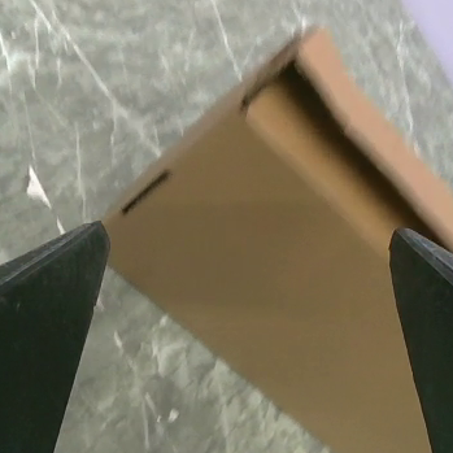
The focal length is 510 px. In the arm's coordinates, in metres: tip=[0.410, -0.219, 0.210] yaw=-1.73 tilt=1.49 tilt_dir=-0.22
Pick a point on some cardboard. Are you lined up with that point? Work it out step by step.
Cardboard: at (255, 232)
Spot straight below the gripper: (58, 362)
Error right in the picture ≈ 0.042 m
Error up in the picture ≈ 0.038 m
Picture right, in the arm's axes = (cos(yaw), sin(yaw)) = (cos(-1.73), sin(-1.73)) = (-0.159, -0.987)
Picture up, in the arm's axes = (-sin(yaw), cos(yaw)) = (0.987, -0.159)
Move = error right * picture right + error up * picture up = 0.042 * (-0.159, -0.987) + 0.038 * (0.987, -0.159) = (0.031, -0.047) m
Goal = tip + move = (0.410, -0.219) + (0.031, -0.047) = (0.441, -0.266) m
Length of the move = sqrt(0.031^2 + (-0.047)^2) = 0.056 m
Lined up (within 0.02 m)? 0.056 >= 0.02, so no
